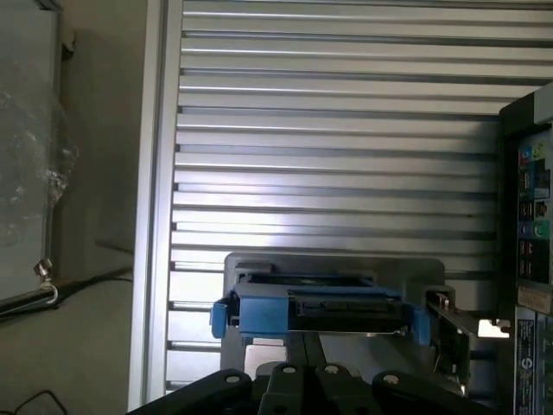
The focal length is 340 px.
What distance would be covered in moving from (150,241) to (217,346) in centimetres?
12.5

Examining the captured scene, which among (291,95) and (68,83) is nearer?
(291,95)

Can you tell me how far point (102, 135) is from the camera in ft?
3.958

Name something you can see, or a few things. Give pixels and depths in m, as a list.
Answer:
- disk (312, 307): 0.184 m

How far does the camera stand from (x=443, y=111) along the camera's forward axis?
1.120ft

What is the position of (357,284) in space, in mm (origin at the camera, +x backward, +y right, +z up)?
(-268, 64, -57)

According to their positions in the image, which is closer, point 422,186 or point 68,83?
point 422,186

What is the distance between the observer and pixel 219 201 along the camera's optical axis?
1.128 ft

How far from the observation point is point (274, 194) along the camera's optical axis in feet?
1.122

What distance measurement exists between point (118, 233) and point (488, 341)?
1141 mm

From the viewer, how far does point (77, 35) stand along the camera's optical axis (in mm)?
1241

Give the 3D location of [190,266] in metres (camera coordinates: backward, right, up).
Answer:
(-0.343, -0.086, -0.056)

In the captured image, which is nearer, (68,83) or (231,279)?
(231,279)

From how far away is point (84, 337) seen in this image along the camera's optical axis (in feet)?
3.877

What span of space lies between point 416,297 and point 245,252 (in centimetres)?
16.6

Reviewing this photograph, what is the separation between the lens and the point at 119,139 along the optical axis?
1.202 meters

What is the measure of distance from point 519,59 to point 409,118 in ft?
0.420

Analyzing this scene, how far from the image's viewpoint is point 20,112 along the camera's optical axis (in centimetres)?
105.0
